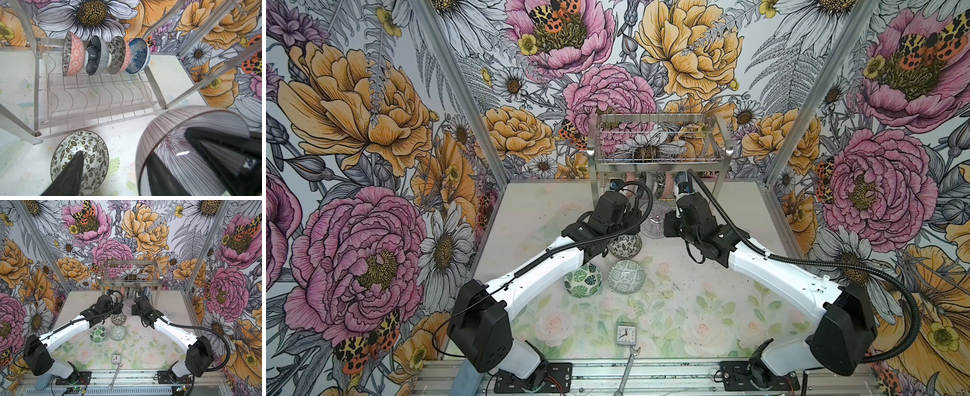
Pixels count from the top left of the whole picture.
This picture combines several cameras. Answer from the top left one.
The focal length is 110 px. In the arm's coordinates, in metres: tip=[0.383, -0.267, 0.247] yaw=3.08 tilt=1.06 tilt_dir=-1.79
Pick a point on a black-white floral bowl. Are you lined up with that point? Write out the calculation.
Black-white floral bowl: at (95, 153)
Where the gripper would land, going straight down: (89, 166)
Offset right in the picture ≈ 0.009 m
Offset up in the picture ≈ 0.027 m
Picture right, in the arm's axes = (cos(yaw), sin(yaw)) = (cos(3.08), sin(3.08)) = (-0.998, 0.062)
Picture up, in the arm's axes = (-sin(yaw), cos(yaw)) = (-0.062, -0.998)
Move = offset right × picture right + offset up × picture up = 0.009 × (-0.998, 0.062) + 0.027 × (-0.062, -0.998) = (-0.011, -0.026) m
Target = tip + move = (0.383, -0.267) + (-0.011, -0.026) = (0.372, -0.293) m
Length of the move = √((-0.011)² + (-0.026)²) = 0.028 m
Lined up (within 0.02 m)? 0.028 ≥ 0.02, so no
